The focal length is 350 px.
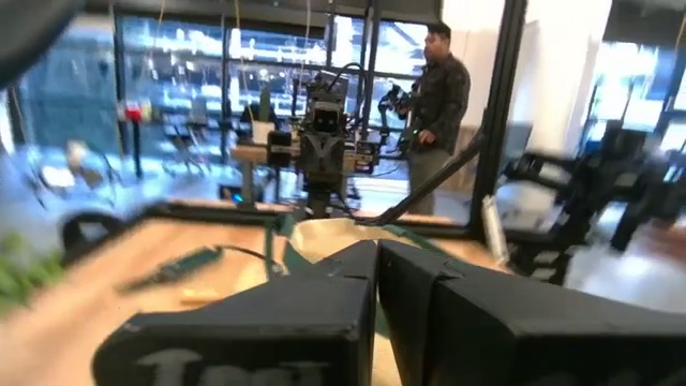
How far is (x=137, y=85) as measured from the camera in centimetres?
389.9

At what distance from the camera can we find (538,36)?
145.47 inches

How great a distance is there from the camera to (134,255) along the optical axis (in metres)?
0.57

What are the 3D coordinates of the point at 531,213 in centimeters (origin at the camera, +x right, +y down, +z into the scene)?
(208.1, 19.7, 386.9)

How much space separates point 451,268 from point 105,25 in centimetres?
495.8

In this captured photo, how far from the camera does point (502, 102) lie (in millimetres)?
722

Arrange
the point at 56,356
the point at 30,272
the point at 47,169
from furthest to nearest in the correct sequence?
the point at 47,169 → the point at 56,356 → the point at 30,272

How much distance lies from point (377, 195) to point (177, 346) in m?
3.60

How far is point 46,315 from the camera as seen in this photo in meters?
0.40

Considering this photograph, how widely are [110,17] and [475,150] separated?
455.7 centimetres

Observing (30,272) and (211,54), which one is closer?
(30,272)

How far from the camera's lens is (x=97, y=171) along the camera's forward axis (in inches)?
136.77

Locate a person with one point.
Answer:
[435, 107]

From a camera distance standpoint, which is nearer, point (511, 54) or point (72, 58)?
point (511, 54)

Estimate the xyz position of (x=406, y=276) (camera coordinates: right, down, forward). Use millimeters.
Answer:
(14, 18, 79)

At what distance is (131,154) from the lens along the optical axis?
398.9 centimetres

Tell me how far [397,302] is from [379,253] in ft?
0.06

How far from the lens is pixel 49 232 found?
2656 millimetres
